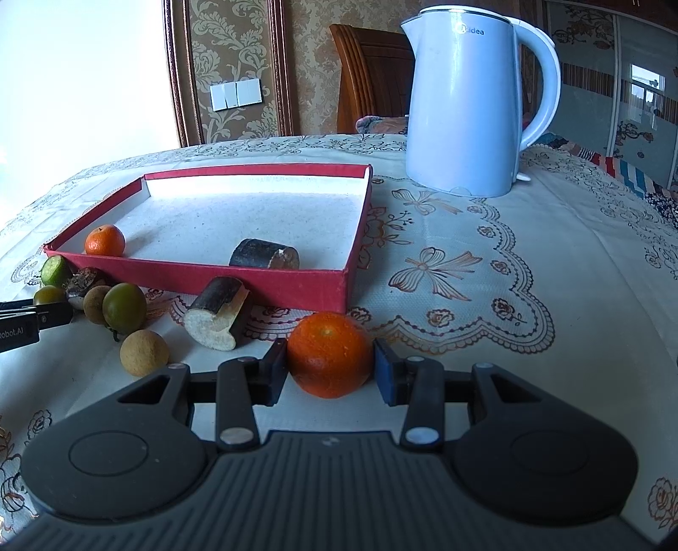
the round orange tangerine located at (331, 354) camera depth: 12 cm
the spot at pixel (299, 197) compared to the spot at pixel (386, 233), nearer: the spot at pixel (386, 233)
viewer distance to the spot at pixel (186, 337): 18 cm
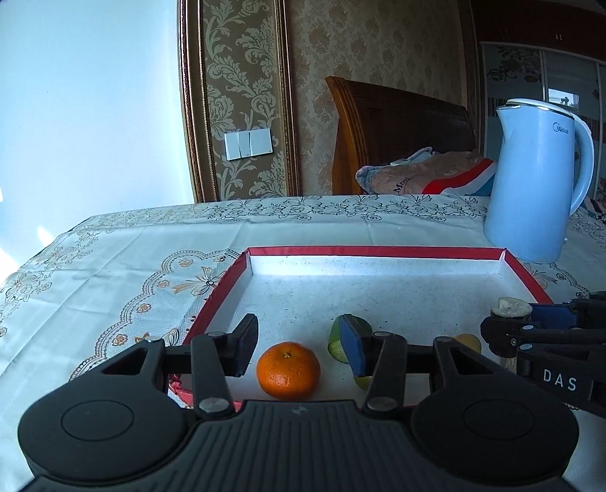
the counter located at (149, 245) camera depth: 43 cm
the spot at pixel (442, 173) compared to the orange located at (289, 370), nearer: the orange located at (289, 370)
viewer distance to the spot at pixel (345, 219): 48 cm
